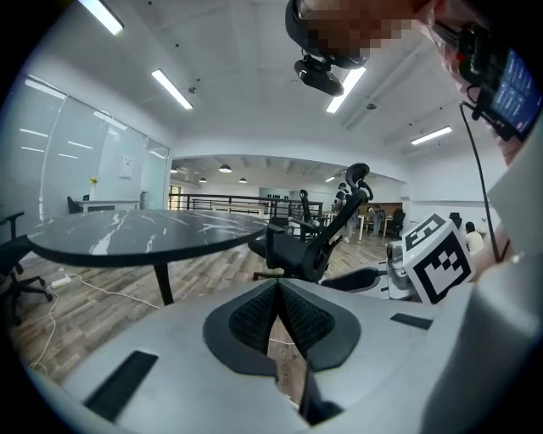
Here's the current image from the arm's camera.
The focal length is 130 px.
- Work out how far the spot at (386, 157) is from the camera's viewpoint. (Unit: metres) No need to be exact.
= 3.2
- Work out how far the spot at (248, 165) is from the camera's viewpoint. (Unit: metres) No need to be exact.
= 4.3
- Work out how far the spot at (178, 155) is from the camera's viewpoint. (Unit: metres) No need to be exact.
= 3.0
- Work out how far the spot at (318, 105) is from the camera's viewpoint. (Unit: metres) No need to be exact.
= 2.5
